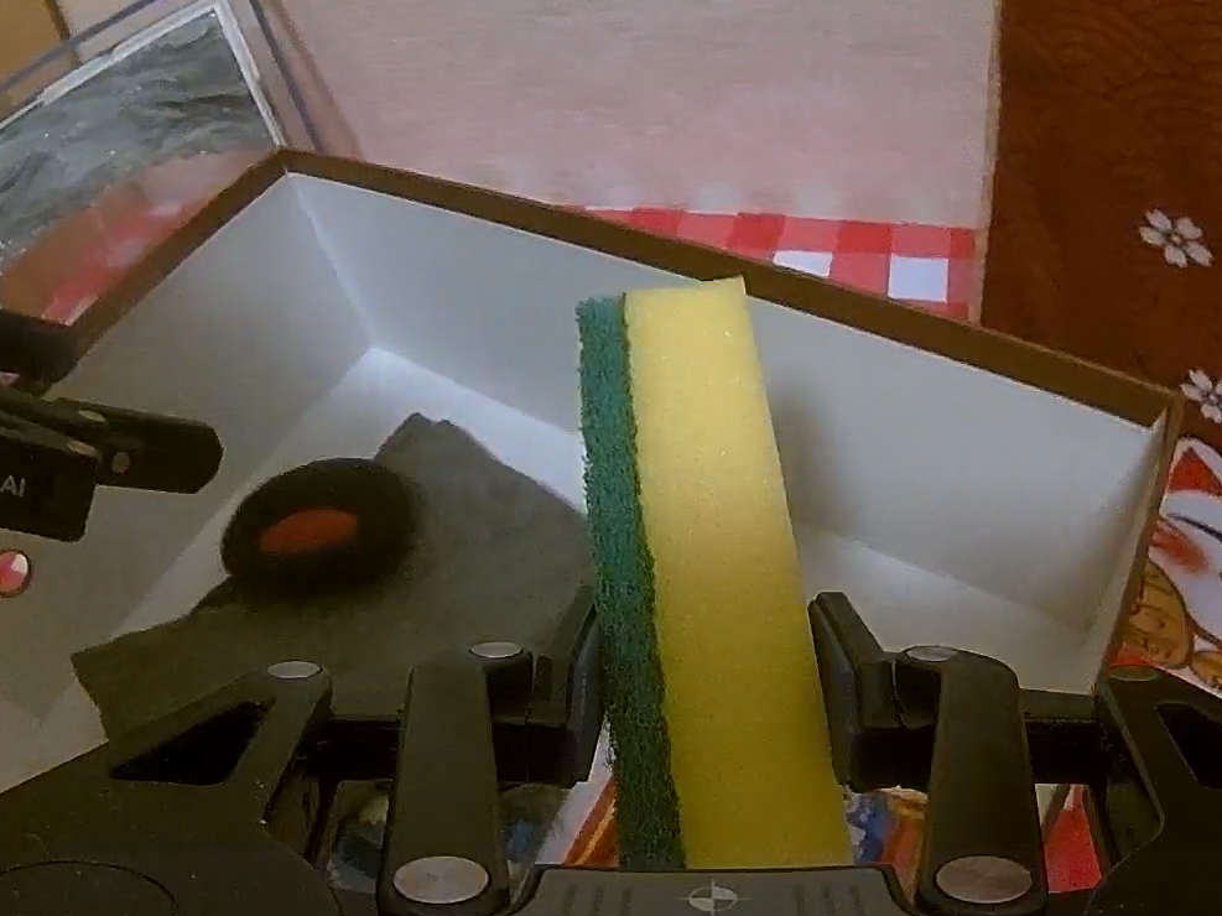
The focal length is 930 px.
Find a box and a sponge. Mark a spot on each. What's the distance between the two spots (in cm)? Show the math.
Box: at (971, 482), depth ≈ 26.3 cm
Sponge: at (710, 660), depth ≈ 12.4 cm
Difference in the image plane ≈ 7.7 cm
Depth difference = 26.3 - 12.4 = 13.9 cm
Straight-line distance = sqrt(difference in the image plane^2 + depth difference^2) = sqrt(7.7^2 + 13.9^2) = 15.9 cm
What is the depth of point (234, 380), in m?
0.361
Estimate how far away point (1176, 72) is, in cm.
15.9
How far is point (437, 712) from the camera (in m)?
0.081
